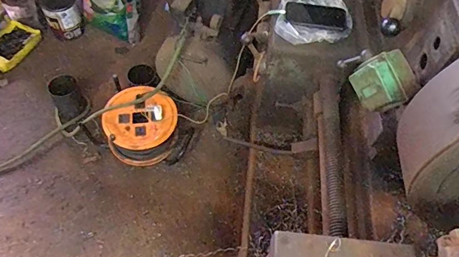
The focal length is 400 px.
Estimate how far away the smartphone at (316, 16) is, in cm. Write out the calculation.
Edges: (284, 12), (347, 20)
Actual size across the line of sight ~ 17.1 cm
Apparent size = sqrt((347 - 284)**2 + (20 - 12)**2) = 64 px
Distance = focal length * actual size / apparent size = 400 * 17.1 / 64 = 106.9 cm
